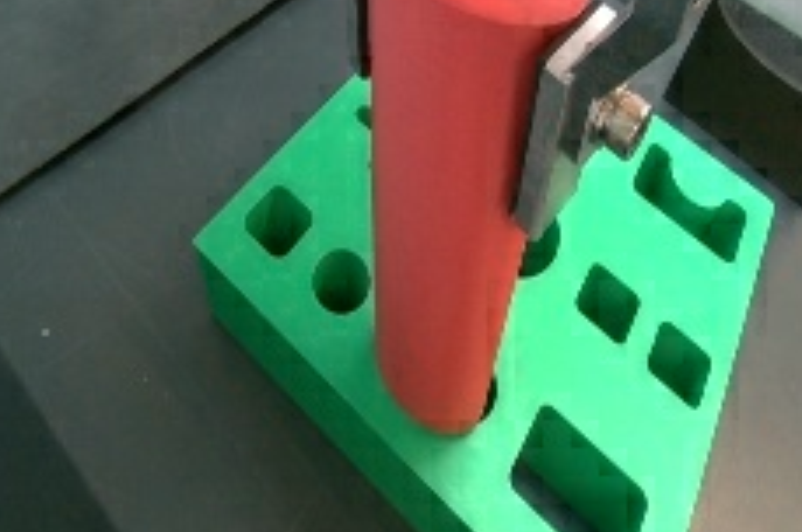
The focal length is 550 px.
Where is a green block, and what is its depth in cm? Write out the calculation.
Pixel: (569, 509)
Opposite edges: (380, 488), (716, 166)
Size in pixels = √((716 − 380)² + (488 − 166)²) = 465 px
Actual size ≈ 24.0 cm
Distance from the camera = focal length × actual size / size in pixels = 550 × 24.0 / 465 = 28.4 cm
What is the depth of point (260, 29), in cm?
40.1
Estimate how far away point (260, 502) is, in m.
0.253
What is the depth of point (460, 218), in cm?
14.2
